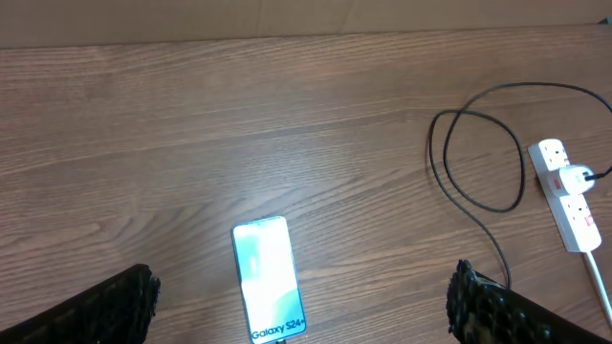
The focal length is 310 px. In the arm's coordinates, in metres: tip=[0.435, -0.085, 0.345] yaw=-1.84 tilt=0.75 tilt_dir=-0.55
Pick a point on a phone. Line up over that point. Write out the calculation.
Phone: pixel (262, 244)
Where the gripper would land: (241, 260)
Offset right in the image ≈ 0.027 m
Offset up in the image ≈ 0.022 m
Image right, in the arm's axes = (cos(yaw), sin(yaw)) = (cos(-1.84), sin(-1.84)) = (-0.266, -0.964)
Image up, in the arm's axes = (-sin(yaw), cos(yaw)) = (0.964, -0.266)
Move = offset right · image right + offset up · image up = 0.027 · (-0.266, -0.964) + 0.022 · (0.964, -0.266) = (0.014, -0.032) m
New position = tip + move = (0.435, -0.085) + (0.014, -0.032) = (0.449, -0.117) m
Length of the move = √(0.014² + (-0.032)²) = 0.035 m
Lined up to begin with (within 0.02 m)? 0.035 ≥ 0.02, so no
